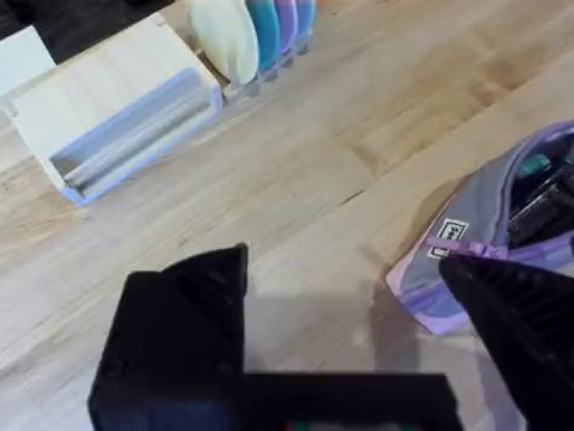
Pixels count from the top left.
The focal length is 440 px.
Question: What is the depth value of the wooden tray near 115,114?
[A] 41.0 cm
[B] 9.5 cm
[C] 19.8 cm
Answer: A

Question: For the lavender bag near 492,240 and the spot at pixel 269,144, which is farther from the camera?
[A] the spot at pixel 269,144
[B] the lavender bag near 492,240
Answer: A

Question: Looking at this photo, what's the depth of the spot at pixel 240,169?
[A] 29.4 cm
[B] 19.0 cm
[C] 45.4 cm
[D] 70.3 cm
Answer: C

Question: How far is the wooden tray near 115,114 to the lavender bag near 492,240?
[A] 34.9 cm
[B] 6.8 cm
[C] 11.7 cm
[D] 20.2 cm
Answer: A

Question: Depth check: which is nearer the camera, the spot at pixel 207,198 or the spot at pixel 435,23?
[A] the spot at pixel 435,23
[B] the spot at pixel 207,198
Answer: B

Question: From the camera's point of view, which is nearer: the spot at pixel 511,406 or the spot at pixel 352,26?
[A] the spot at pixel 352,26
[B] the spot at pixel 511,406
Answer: B

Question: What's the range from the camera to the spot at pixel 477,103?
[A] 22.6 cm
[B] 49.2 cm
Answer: B

